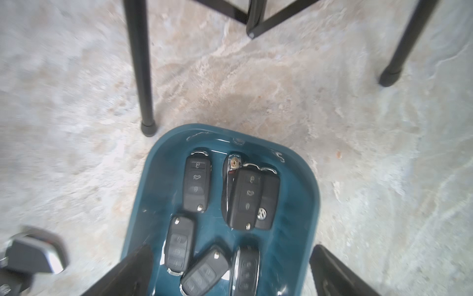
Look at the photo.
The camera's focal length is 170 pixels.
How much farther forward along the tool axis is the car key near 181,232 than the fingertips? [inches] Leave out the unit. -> 3.1
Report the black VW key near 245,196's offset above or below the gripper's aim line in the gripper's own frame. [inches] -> down: 1.3
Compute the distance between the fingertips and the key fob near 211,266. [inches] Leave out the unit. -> 5.3
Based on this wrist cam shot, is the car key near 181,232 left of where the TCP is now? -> yes
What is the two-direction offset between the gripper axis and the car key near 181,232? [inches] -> left: 2.4 and down: 3.3
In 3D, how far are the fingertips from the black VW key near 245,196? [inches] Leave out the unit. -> 3.5
